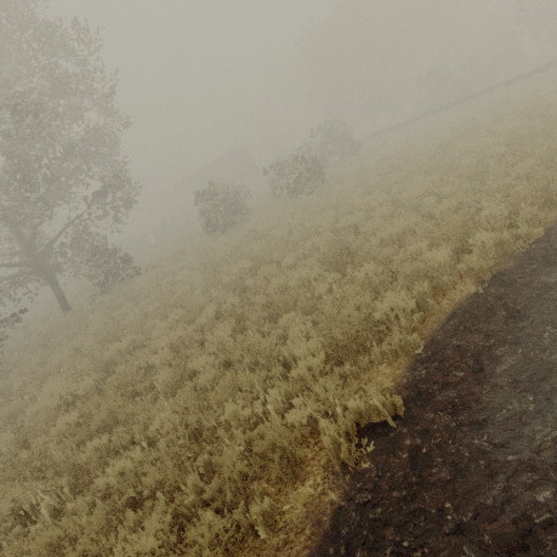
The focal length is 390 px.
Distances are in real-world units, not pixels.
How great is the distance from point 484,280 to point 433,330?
1.37 metres

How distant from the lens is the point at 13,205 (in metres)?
15.5

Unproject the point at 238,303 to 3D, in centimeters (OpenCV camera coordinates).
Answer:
(-95, 56, 944)

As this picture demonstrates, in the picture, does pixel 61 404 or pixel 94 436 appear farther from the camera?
pixel 61 404

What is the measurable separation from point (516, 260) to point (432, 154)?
1044cm

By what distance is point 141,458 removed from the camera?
543 centimetres

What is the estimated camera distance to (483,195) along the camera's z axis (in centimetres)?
835

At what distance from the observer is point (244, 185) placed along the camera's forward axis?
102 feet

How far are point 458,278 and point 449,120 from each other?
18.4m

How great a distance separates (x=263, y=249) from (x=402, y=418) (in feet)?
32.1

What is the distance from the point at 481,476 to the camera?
139 inches

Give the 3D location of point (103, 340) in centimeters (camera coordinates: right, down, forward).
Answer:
(-483, 164, 1119)

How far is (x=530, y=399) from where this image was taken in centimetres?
395

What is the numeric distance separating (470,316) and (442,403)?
1669 mm

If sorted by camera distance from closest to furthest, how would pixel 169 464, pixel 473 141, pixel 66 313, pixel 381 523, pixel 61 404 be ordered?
pixel 381 523 → pixel 169 464 → pixel 61 404 → pixel 473 141 → pixel 66 313

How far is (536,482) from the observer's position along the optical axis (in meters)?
3.28

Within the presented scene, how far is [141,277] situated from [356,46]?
3358cm

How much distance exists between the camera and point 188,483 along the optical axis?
4.62 meters

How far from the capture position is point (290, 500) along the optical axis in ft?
14.0

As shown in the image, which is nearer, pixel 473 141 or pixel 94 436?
pixel 94 436

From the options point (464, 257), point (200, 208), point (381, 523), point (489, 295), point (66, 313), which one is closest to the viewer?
point (381, 523)

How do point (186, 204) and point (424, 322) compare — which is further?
point (186, 204)
